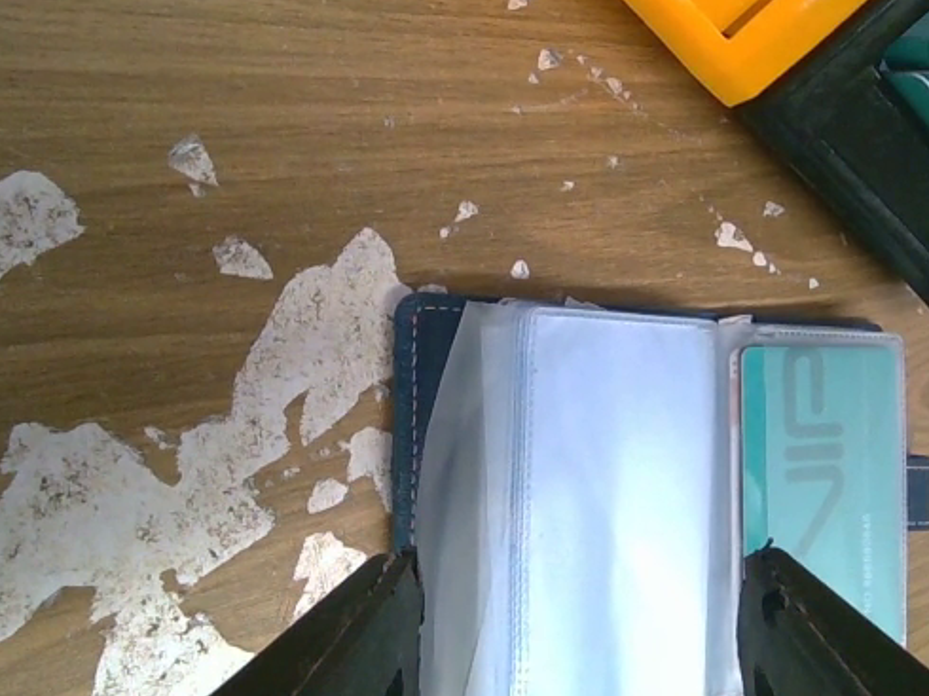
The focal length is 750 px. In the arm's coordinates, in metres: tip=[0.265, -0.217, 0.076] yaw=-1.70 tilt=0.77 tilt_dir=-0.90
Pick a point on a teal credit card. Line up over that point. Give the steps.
Teal credit card: at (823, 404)
Going straight down, the gripper lands at: (412, 531)
Offset right in the picture ≈ 0.114 m
Offset up in the picture ≈ 0.022 m
Picture right, in the arm's axes = (cos(yaw), sin(yaw)) = (cos(-1.70), sin(-1.70)) = (-0.129, -0.992)
Picture up, in the arm's axes = (-sin(yaw), cos(yaw)) = (0.992, -0.129)
Move = offset right * picture right + offset up * picture up = 0.114 * (-0.129, -0.992) + 0.022 * (0.992, -0.129) = (0.007, -0.116) m
Target = tip + move = (0.265, -0.217) + (0.007, -0.116) = (0.272, -0.333) m
Length of the move = sqrt(0.007^2 + (-0.116)^2) = 0.116 m
Lined up before the move (within 0.02 m)? 0.116 >= 0.02, so no
